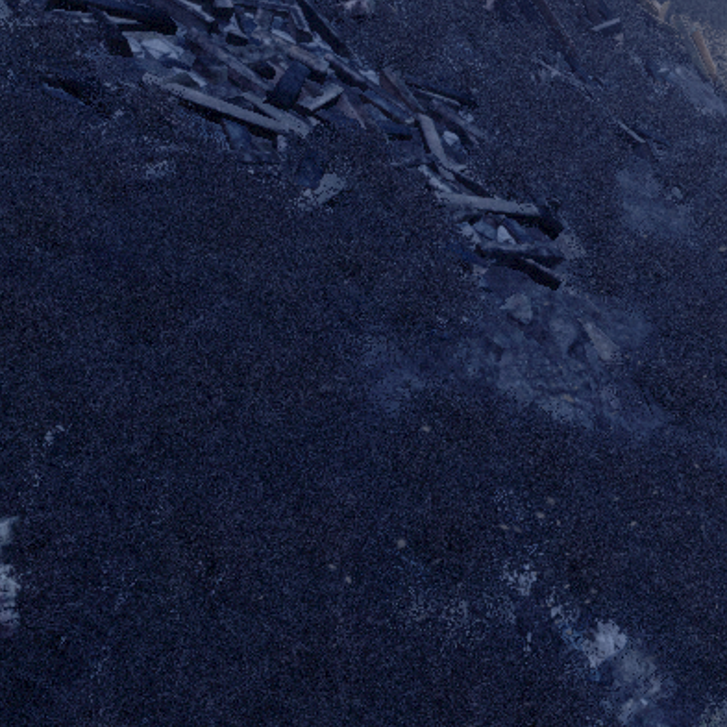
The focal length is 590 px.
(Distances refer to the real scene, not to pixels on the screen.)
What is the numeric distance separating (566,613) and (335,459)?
185 cm

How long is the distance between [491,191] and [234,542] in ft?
18.0

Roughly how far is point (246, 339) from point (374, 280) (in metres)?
1.33

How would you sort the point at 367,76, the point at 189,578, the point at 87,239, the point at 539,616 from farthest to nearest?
the point at 367,76 > the point at 87,239 > the point at 539,616 > the point at 189,578

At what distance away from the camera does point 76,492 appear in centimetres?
342

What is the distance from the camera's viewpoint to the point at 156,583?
9.61 ft

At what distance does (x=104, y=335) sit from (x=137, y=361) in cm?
27

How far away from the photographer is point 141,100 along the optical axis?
5801mm

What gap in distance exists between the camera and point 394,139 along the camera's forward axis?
7391 millimetres

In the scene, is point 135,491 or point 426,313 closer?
point 135,491

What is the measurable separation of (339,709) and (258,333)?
2416 mm

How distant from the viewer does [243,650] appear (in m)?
2.84

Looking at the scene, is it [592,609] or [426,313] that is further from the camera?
[426,313]

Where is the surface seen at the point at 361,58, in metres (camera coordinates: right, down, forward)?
(0.05, -4.03, 8.48)

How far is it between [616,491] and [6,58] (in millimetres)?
5966

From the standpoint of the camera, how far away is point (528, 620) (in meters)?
3.73

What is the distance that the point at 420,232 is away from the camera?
5.85m

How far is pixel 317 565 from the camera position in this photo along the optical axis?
327 cm

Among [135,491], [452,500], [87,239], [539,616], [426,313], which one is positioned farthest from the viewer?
[426,313]

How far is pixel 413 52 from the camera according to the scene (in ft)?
27.3

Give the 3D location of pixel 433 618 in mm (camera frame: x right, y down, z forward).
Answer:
(427, 1535, 3373)

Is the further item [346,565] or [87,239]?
[87,239]

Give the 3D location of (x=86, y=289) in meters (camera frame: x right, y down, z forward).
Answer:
(-1.71, -0.43, 4.03)
